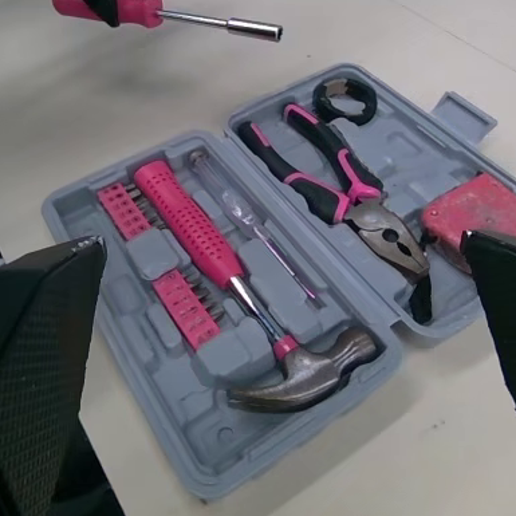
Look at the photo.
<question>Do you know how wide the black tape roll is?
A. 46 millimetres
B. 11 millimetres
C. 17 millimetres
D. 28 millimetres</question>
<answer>A</answer>
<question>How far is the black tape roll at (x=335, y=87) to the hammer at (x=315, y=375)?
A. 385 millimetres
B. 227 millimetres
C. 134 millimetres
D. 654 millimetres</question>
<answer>B</answer>
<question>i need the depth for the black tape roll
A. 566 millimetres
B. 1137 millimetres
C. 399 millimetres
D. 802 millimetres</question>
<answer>C</answer>
